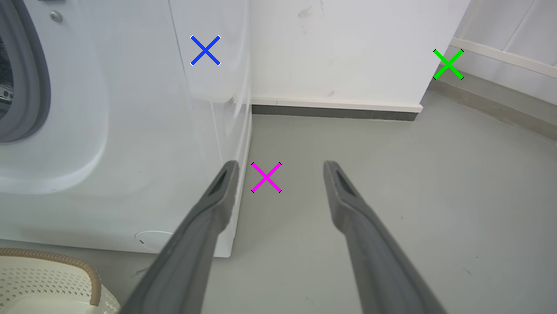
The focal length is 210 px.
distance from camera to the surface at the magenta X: 65 centimetres
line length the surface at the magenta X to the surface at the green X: 130 centimetres
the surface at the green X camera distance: 119 centimetres
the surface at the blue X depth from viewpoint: 23 centimetres
